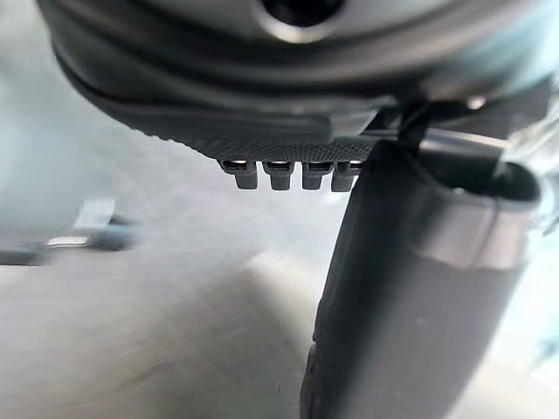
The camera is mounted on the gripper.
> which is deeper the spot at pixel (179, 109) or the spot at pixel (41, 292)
The spot at pixel (41, 292)
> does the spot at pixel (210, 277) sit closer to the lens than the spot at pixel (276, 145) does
No
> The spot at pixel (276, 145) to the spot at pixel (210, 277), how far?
Approximately 69.6 cm
